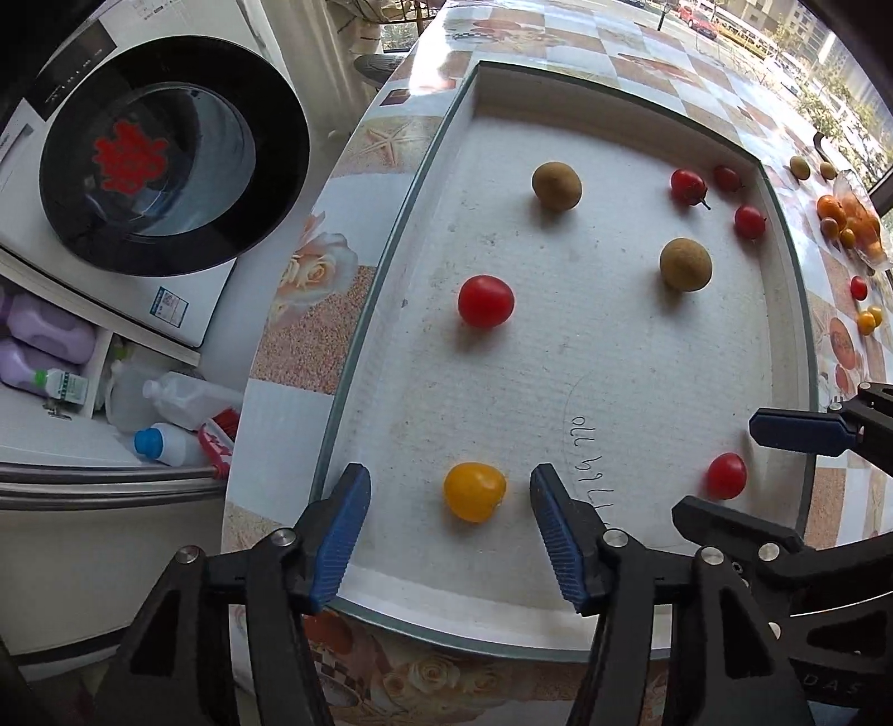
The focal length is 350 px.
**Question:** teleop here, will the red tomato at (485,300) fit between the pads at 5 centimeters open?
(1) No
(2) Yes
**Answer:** 2

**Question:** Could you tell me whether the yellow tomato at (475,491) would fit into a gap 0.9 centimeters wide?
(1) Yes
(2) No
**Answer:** 2

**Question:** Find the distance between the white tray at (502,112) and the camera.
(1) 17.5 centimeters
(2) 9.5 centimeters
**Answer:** 1

